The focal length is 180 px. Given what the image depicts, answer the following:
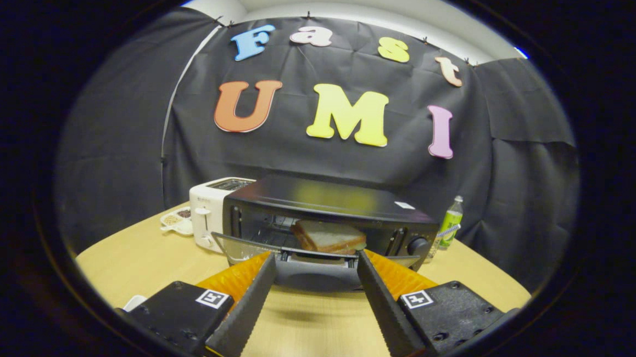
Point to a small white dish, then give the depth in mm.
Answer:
[177,220], 384 mm

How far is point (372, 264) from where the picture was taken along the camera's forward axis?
115 mm

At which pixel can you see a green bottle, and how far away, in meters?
(449, 222), 0.445 meters

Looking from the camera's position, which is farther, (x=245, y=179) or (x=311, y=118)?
(x=311, y=118)

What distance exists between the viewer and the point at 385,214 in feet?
0.805

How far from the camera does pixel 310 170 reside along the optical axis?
27.76 inches

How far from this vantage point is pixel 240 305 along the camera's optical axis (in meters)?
0.063

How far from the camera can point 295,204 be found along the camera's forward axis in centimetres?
23.9

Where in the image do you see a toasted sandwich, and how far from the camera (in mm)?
(328, 237), 245 mm

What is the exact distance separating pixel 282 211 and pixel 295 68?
81.8 cm

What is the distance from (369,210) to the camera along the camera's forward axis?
0.849 ft

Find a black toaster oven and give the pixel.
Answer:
(331, 202)

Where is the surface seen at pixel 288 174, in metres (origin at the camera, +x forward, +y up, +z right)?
(0.701, 0.021, -0.115)

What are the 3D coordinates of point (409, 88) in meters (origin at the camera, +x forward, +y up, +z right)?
(0.731, 0.544, 0.466)

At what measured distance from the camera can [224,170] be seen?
0.683 m

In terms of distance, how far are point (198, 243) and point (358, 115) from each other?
0.766m

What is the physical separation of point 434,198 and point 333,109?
2.173 feet

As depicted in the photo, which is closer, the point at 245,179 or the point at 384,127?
the point at 245,179

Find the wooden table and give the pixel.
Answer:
(128,254)

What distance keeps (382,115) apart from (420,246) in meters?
0.684

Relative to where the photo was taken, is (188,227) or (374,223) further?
(188,227)

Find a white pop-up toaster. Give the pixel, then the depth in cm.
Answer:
[207, 216], 29.9 cm

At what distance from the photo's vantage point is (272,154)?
0.699 m
